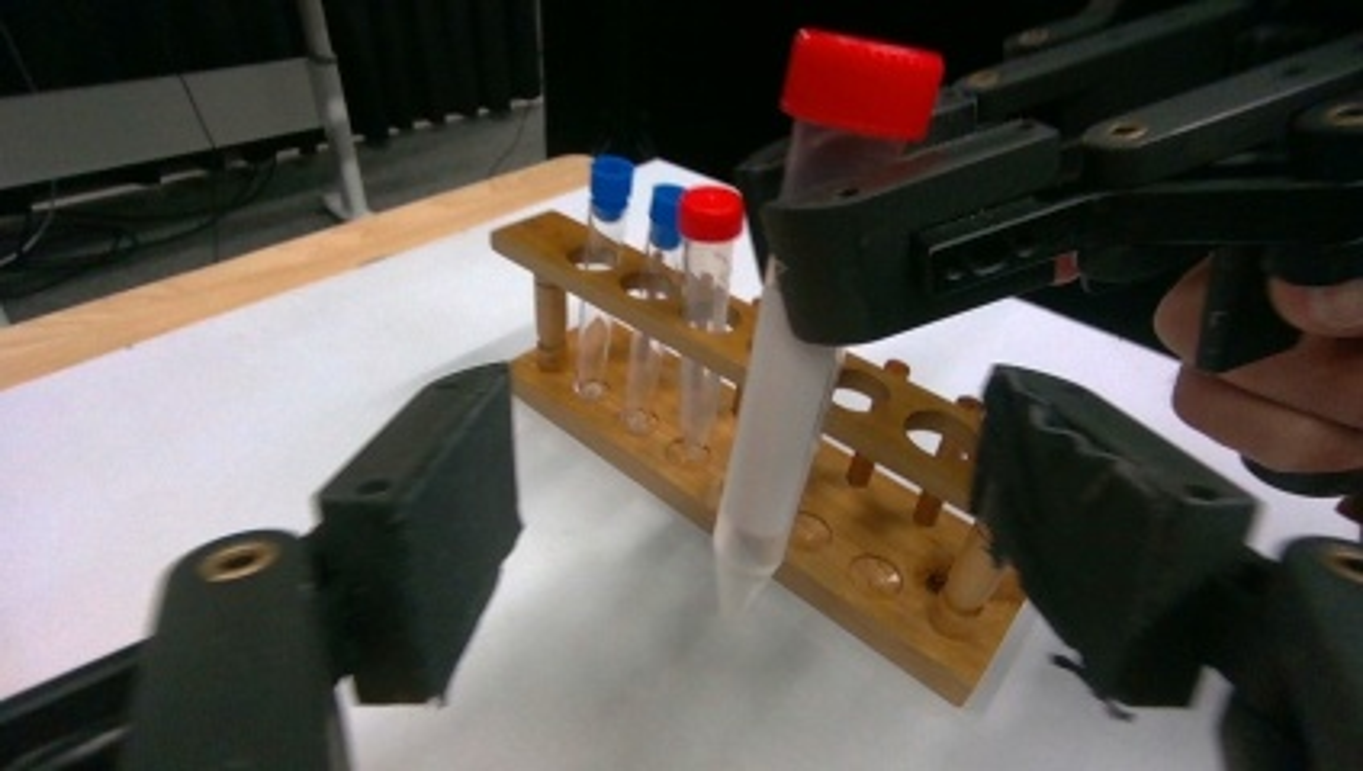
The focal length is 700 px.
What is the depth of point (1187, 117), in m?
0.087
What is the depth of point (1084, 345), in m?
0.416
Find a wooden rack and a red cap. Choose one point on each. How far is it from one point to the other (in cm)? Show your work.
Wooden rack: pixel (892, 567), depth ~ 26.0 cm
Red cap: pixel (863, 85), depth ~ 9.2 cm
Gap across the image ~ 12.0 cm
Depth gap = 26.0 - 9.2 = 16.8 cm
Distance = sqrt(gap across the image**2 + depth gap**2) = sqrt(12.0**2 + 16.8**2) = 20.6 cm
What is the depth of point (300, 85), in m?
1.578
